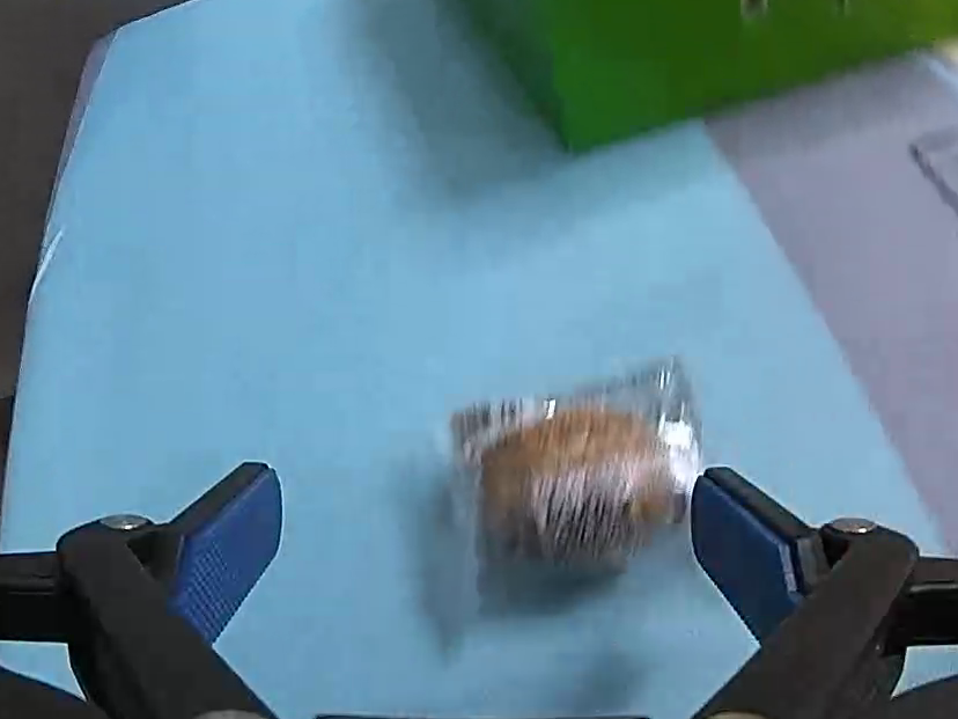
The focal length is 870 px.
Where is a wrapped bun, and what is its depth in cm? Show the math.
Position in the image: (569, 490)
Endpoints: (472, 503), (699, 451)
Apparent span = √((699 − 472)² + (503 − 451)²) = 233 px
Physical span ≈ 5.1 cm
Distance from the camera = focal length × physical span ÷ apparent span = 870 × 5.1 ÷ 233 = 19.0 cm
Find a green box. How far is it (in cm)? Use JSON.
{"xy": [772, 15], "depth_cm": 27.0}
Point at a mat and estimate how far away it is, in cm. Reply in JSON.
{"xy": [297, 247], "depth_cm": 28.1}
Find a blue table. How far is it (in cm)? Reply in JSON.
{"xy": [367, 224], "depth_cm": 28.3}
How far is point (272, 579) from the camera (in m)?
0.197
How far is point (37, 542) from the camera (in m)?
0.213
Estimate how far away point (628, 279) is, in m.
0.245
